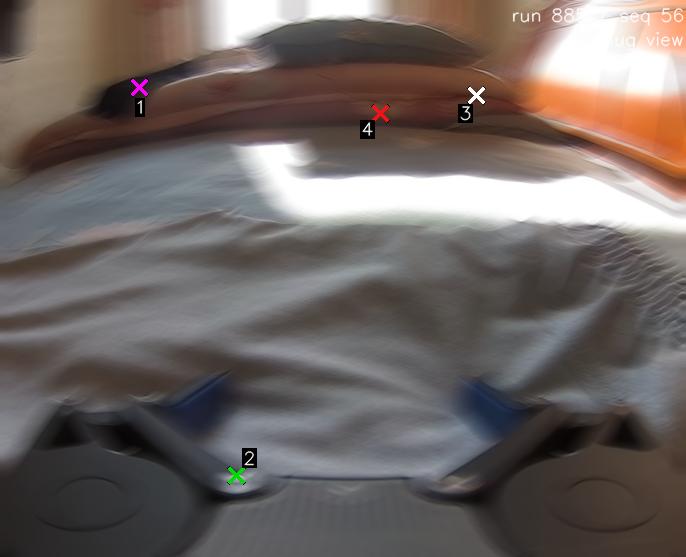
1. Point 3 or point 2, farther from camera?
point 3
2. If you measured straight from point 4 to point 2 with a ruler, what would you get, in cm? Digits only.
104.8
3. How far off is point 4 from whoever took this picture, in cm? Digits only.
96.8
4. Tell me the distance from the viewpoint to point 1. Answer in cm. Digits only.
93.0
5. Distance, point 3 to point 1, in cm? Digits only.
104.7
